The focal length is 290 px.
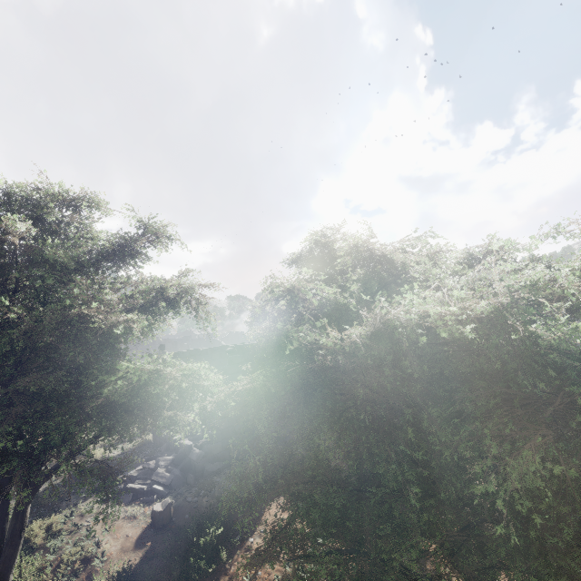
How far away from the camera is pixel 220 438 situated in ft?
38.1

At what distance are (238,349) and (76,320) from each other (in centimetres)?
826

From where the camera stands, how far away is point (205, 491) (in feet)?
32.4

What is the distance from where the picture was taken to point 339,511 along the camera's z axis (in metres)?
4.57

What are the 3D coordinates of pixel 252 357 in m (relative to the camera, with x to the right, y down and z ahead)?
(-1.74, 3.08, 13.41)

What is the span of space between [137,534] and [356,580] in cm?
818

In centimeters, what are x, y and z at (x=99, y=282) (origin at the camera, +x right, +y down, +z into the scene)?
(-516, -21, 785)

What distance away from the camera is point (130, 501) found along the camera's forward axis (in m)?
9.80

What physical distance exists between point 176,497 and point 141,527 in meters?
1.53

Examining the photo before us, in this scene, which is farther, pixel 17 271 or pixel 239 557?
pixel 239 557

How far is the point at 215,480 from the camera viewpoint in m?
10.5

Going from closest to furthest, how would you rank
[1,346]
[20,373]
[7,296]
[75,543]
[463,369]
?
[463,369]
[1,346]
[20,373]
[7,296]
[75,543]

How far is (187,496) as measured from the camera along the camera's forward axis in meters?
9.97

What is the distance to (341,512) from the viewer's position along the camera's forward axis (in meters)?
4.38

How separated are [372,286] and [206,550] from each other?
8.13m

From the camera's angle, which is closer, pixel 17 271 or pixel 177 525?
pixel 17 271

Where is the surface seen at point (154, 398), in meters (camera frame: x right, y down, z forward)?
(-2.53, 2.00, 5.41)

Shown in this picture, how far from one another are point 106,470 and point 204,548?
3718mm

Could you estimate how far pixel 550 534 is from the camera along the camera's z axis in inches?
118

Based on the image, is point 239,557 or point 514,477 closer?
point 514,477

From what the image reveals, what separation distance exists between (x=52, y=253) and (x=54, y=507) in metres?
9.11

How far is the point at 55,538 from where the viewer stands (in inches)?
315

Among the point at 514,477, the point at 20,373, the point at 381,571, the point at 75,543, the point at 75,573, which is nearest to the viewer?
the point at 514,477
